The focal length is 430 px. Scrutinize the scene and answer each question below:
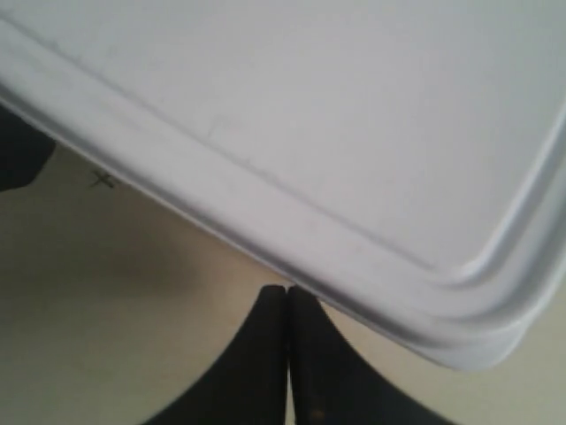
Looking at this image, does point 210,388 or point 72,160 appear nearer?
point 210,388

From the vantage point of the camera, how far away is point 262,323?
9.3cm

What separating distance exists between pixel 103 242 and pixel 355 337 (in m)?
0.095

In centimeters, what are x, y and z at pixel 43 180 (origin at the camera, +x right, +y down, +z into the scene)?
(-8.7, -0.6, 16.1)

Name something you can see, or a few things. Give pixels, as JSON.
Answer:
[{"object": "white container", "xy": [336, 116]}]

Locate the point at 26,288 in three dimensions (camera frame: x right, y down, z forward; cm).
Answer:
(-8.7, 3.2, 15.0)

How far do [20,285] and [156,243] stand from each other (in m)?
0.047

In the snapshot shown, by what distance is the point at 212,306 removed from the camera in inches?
5.97

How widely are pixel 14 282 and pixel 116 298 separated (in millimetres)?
35

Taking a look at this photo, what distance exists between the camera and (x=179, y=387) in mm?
145

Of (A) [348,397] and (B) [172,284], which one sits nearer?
(A) [348,397]

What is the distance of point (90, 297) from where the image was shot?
151mm

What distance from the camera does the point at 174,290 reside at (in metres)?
0.153

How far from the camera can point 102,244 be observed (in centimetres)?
15.6

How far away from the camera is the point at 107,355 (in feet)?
0.479

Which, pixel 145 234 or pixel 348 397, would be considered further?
pixel 145 234

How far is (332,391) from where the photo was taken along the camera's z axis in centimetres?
6.9

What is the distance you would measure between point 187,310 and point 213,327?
0.036ft
